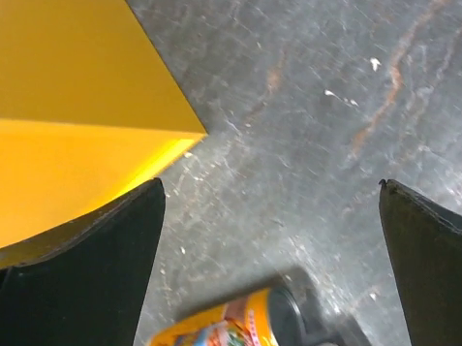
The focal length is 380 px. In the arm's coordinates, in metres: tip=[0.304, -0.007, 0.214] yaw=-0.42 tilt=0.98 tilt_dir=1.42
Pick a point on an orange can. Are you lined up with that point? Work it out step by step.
Orange can: at (222, 343)
Where the gripper would land, going straight down: (355, 178)
Offset right in the image ≈ -0.100 m
Offset up in the image ≈ -0.138 m
Image right, in the arm's axes = (cos(yaw), sin(yaw)) = (cos(-0.42), sin(-0.42)) = (0.913, -0.408)
Image up, in the arm's axes = (-sin(yaw), cos(yaw)) = (0.408, 0.913)
Move = offset right × image right + offset up × image up = -0.100 × (0.913, -0.408) + (-0.138) × (0.408, 0.913) = (-0.148, -0.085) m
Goal = tip + move = (0.304, -0.007) + (-0.148, -0.085) = (0.156, -0.092) m
Length of the move = √((-0.148)² + (-0.085)²) = 0.171 m
Lined up (within 0.02 m)? 0.171 ≥ 0.02, so no
